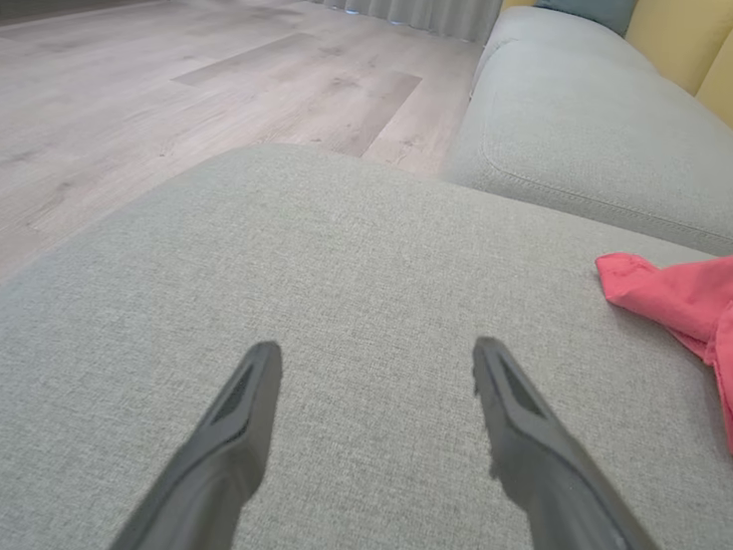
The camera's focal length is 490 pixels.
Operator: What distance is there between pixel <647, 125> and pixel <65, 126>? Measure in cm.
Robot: Around 131.6 cm
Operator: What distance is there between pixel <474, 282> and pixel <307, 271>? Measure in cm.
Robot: Around 10.6 cm
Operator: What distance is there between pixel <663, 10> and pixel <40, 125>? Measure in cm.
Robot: Around 219.6 cm
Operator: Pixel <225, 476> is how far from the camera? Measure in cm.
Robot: Around 7.2 cm
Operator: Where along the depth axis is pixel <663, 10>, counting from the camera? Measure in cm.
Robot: Around 191.8 cm
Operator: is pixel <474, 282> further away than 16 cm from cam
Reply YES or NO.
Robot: YES
